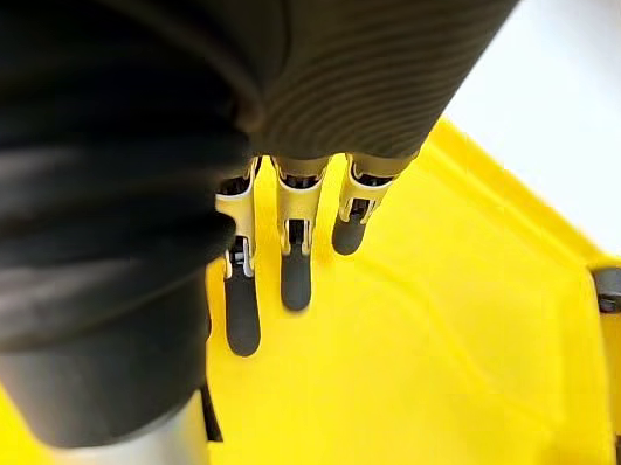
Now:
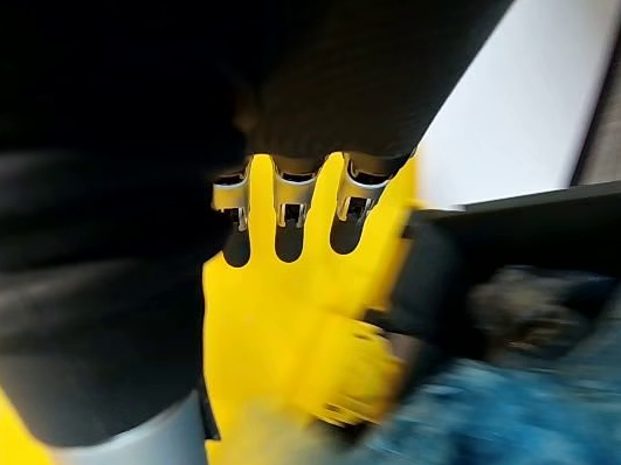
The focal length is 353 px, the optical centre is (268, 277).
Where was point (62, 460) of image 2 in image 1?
on the gripper
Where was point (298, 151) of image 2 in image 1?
on the gripper
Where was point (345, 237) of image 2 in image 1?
on the gripper
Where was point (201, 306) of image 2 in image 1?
on the gripper
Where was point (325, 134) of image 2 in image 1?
on the gripper
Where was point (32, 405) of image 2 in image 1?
on the gripper
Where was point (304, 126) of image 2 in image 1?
on the gripper
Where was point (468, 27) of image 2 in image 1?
on the gripper
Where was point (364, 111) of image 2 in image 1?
on the gripper
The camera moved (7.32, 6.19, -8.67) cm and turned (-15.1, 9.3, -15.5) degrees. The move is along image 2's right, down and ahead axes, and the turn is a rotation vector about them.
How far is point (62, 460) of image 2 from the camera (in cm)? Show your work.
Same point in image 1: it moves with the camera, so can't triangulate
Depth ≈ 6.6 cm
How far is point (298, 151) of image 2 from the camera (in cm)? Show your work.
Same point in image 1: it moves with the camera, so can't triangulate
Depth ≈ 8.0 cm
